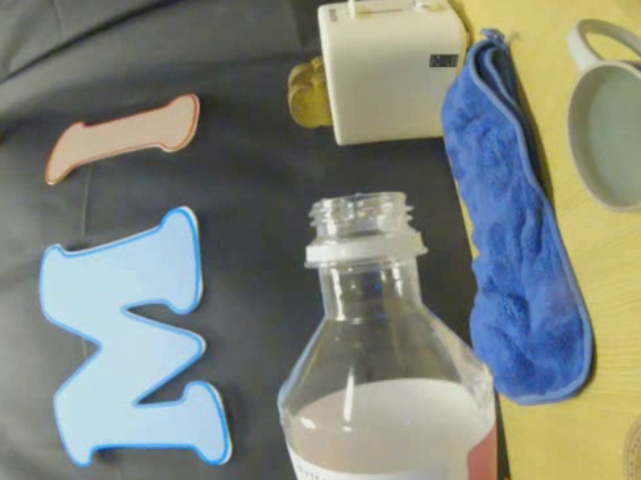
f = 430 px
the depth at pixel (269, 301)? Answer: About 0.550 meters.
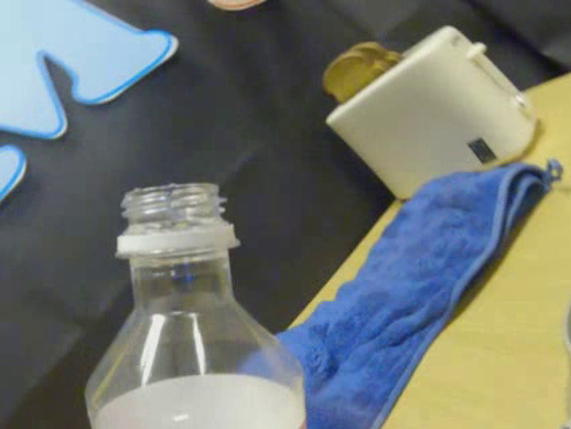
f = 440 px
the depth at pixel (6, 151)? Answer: About 0.433 meters.
